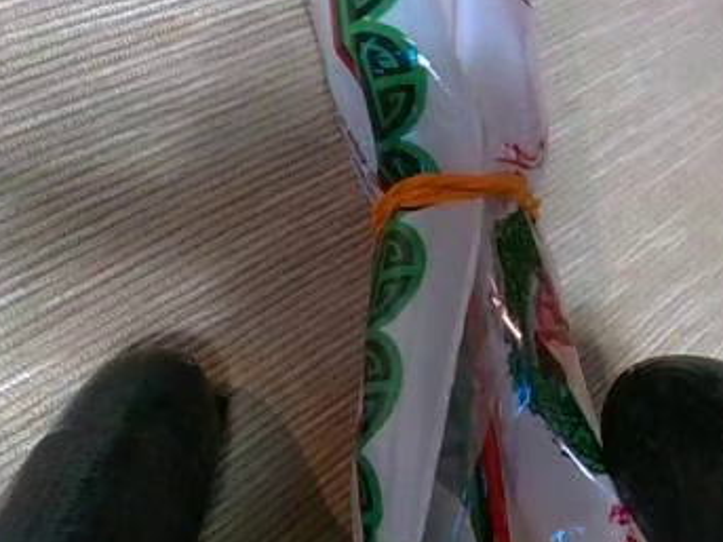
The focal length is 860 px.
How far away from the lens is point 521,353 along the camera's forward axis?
0.327 feet

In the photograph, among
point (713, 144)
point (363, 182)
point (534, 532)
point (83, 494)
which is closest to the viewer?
point (83, 494)

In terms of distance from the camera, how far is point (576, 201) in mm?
138

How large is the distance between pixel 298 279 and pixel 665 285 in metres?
0.068

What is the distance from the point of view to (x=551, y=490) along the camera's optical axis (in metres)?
0.094

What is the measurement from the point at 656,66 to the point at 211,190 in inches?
3.62

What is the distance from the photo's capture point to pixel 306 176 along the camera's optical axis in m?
0.115

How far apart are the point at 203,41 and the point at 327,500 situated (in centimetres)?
6.2

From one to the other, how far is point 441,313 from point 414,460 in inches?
0.68

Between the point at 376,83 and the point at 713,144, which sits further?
the point at 713,144

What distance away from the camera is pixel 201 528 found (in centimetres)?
9.5

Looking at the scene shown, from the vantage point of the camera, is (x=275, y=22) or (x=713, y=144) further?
(x=713, y=144)

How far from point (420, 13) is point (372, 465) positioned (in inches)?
2.21

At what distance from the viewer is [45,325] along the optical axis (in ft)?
0.310

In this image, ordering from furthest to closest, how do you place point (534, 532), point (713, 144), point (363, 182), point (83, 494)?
point (713, 144) > point (363, 182) > point (534, 532) > point (83, 494)

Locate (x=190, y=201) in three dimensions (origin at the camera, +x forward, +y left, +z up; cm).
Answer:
(10.6, 2.1, 0.9)

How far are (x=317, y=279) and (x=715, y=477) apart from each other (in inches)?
2.14

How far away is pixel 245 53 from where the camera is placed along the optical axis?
0.116 m

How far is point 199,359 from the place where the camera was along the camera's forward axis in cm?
10.2

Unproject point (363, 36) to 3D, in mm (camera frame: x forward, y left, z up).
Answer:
(108, 0, 29)

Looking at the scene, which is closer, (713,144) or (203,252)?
(203,252)

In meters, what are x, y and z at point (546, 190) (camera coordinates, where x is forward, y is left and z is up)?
(0.136, -0.029, 0.012)

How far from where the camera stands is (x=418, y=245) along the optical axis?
100 mm
